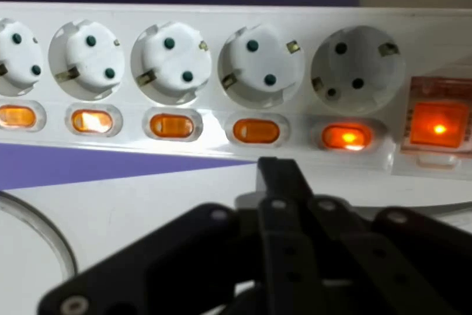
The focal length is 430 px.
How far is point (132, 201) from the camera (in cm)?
27.1
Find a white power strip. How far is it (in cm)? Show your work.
Position in the image: (291, 79)
Opposite edges: (211, 156), (213, 6)
Apparent span = √((213 - 211)² + (156 - 6)²) = 150 px
Physical span ≈ 6.9 cm
Depth = focal length × physical span / apparent span = 430 × 6.9 / 150 = 19.8 cm
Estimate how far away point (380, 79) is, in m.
0.195
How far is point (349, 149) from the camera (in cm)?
20.0
